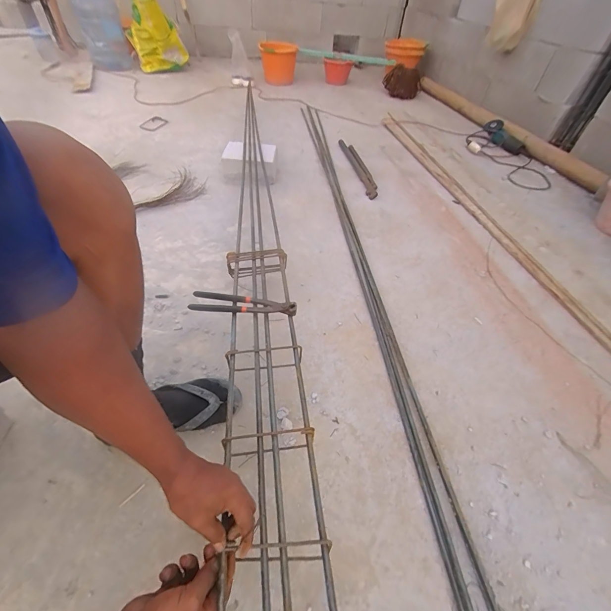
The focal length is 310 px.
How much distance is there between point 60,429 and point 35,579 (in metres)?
0.230

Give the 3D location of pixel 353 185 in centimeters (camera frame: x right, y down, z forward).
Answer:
(25.0, -61.8, 158.4)

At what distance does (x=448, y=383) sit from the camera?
0.726m

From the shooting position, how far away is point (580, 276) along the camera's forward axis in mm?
1036

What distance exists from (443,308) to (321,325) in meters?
0.399

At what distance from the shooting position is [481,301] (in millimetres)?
1001

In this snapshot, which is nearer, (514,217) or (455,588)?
(455,588)

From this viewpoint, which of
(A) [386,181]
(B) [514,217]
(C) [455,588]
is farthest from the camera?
(A) [386,181]

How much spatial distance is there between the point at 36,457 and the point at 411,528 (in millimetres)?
682

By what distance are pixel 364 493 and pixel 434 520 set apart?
0.127 m

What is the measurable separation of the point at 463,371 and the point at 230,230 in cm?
82.8

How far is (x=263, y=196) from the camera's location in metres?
1.087

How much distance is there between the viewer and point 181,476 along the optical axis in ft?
1.172

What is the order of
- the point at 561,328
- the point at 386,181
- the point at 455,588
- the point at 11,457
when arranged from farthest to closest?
the point at 386,181 > the point at 561,328 > the point at 11,457 > the point at 455,588

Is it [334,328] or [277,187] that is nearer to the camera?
[334,328]

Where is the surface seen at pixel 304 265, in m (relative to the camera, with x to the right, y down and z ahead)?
(-0.004, -0.137, 1.053)

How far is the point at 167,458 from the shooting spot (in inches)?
13.71

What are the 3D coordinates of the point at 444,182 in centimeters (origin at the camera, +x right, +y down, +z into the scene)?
(69.1, -61.0, 151.8)

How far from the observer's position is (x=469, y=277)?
1105 mm

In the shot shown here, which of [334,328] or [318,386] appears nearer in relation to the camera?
[318,386]

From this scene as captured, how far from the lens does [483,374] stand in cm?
75.9

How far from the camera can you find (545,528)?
55.2 cm

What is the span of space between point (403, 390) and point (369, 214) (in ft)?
3.240
